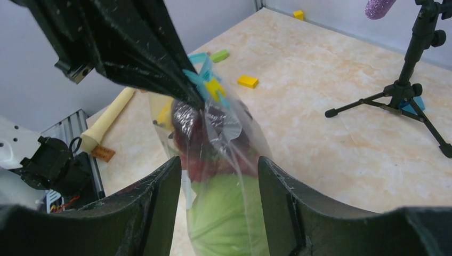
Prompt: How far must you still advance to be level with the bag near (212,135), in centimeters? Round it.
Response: 4

